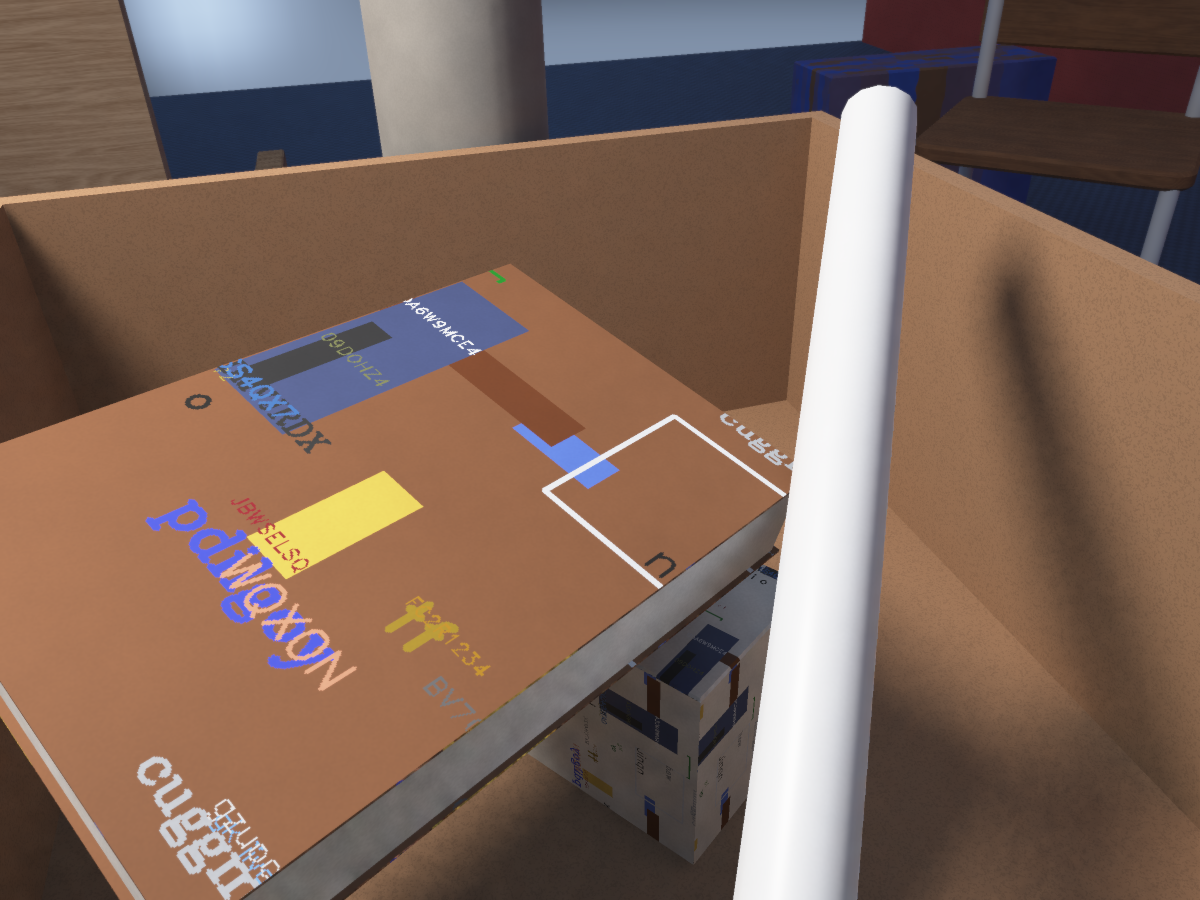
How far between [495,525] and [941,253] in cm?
26.7

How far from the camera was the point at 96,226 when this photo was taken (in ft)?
1.369

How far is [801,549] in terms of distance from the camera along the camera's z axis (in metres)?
0.230

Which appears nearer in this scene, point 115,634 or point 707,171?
point 115,634

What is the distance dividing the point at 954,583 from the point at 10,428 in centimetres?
40.0

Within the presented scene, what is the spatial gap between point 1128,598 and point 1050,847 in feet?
0.296

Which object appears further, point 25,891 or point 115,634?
point 25,891

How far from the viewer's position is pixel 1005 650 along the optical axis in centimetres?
39.8

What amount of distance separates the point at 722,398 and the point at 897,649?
207mm

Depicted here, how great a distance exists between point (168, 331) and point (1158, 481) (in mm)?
417

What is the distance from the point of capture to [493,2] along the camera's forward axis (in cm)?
43.4

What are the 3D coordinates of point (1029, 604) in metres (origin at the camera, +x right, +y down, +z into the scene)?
(0.176, 0.063, 0.391)

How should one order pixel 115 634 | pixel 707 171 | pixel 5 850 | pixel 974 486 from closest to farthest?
pixel 115 634 → pixel 5 850 → pixel 974 486 → pixel 707 171

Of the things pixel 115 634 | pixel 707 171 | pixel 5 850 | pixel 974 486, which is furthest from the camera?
pixel 707 171

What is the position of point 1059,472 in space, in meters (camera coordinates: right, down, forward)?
(0.174, 0.009, 0.359)

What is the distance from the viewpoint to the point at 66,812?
0.190m

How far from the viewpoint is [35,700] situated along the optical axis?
0.174 m

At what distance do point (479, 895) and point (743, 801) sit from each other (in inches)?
3.80

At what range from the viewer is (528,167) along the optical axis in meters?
0.460

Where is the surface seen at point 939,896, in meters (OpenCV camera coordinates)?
(0.109, 0.144, 0.307)

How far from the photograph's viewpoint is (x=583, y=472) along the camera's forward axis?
0.247 meters

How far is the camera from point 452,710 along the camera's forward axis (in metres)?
0.188

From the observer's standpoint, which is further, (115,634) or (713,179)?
(713,179)
